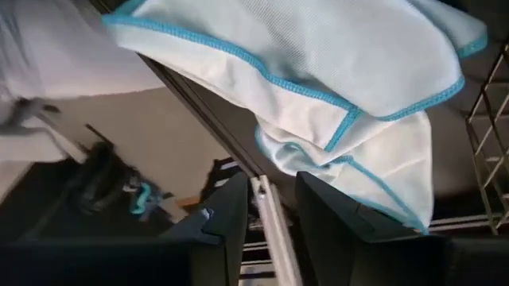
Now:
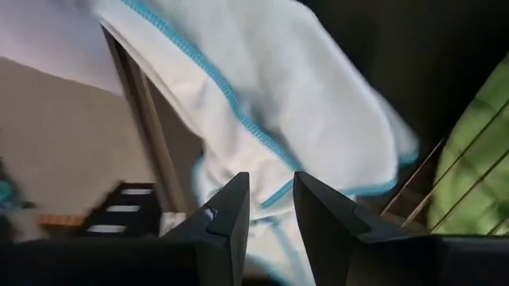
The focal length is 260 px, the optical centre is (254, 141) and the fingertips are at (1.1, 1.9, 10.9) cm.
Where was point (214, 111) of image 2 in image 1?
[247, 82]
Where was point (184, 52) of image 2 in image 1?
[199, 42]
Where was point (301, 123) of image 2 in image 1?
[330, 60]
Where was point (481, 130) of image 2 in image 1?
out of view
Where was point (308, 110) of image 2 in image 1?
[332, 44]
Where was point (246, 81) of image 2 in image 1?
[262, 42]
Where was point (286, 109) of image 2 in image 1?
[310, 53]
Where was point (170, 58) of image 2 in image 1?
[192, 53]
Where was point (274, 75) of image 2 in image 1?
[284, 24]
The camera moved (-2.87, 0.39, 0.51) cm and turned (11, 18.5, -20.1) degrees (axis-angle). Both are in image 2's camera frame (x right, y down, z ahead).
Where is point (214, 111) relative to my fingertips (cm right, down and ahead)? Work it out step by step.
Match in image 1: (247, 82)
Lens distortion: small
With the camera's turn undone = (247, 82) rotated by (-11, -18.5, 20.1) degrees = (175, 117)
Shift in x = 175 - 214 = -39 px
Pixels from centre = 175 - 254 = -79 px
Depth = (focal length * move right - pixels from centre * move ahead) / shift = (260 * (-2.87) - (-79) * 0.51) / (-39) = (-746.2 - (-40.29)) / (-39) = -705.91 / (-39) = 18.1 cm
Right of the camera = (x - centre x) * depth / focal length = (214 - 254) * 18.1 / 260 = -2.8 cm
Down from the camera = (y - centre y) * depth / focal length = (111 - 141) * 18.1 / 260 = -2.1 cm
Offset = (right, down, depth) - fingertips = (-2.8, -2.1, 18.1) - (1.1, 1.9, 10.9) = (-3.9, -4.0, 7.2) cm
Between the fingers? no
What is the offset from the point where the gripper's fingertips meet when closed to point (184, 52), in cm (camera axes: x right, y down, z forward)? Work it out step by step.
Match in image 1: (199, 42)
Lens distortion: small
With the camera's turn undone = (199, 42) rotated by (-11, -18.5, 20.1) degrees = (142, 60)
Shift in x = 142 - 184 = -42 px
Pixels from centre = 142 - 254 = -112 px
Depth = (focal length * move right - pixels from centre * move ahead) / shift = (260 * (-2.87) - (-112) * 0.51) / (-42) = (-746.2 - (-57.12)) / (-42) = -689.08 / (-42) = 16.4 cm
Right of the camera = (x - centre x) * depth / focal length = (184 - 254) * 16.4 / 260 = -4.4 cm
Down from the camera = (y - centre y) * depth / focal length = (52 - 141) * 16.4 / 260 = -5.6 cm
Offset = (right, down, depth) - fingertips = (-4.4, -5.6, 16.4) - (1.1, 1.9, 10.9) = (-5.5, -7.5, 5.5) cm
Between the fingers? no
